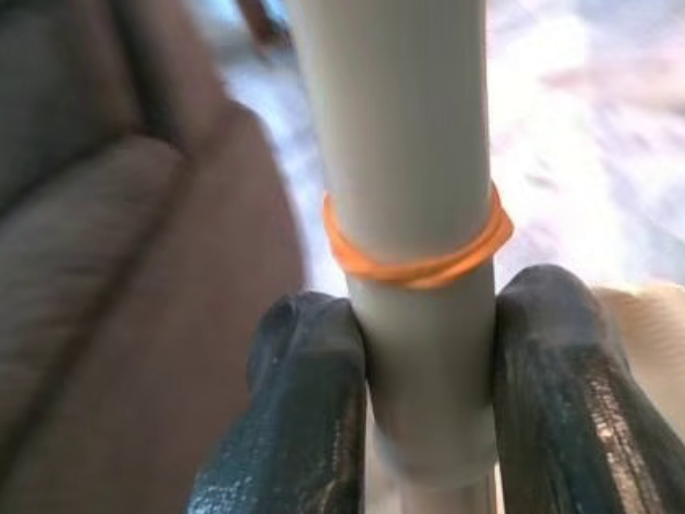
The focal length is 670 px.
the spot at pixel (480,344) depth (from camera): 0.08 m.
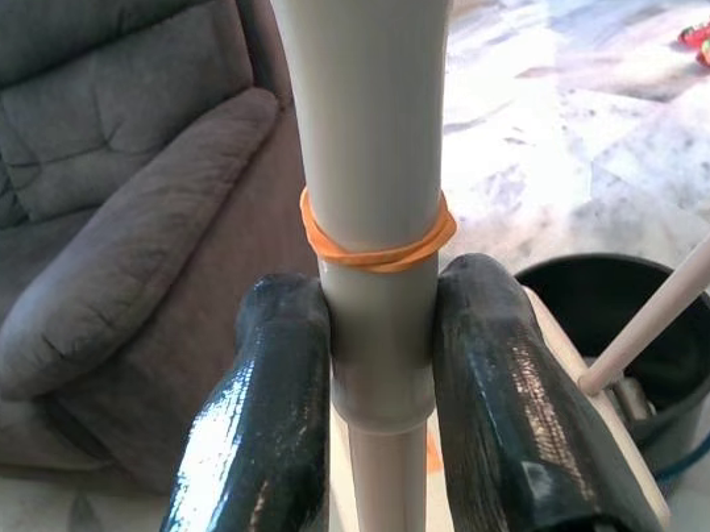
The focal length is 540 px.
the cream broom handle located at (372,145) depth (from camera): 0.07 m.
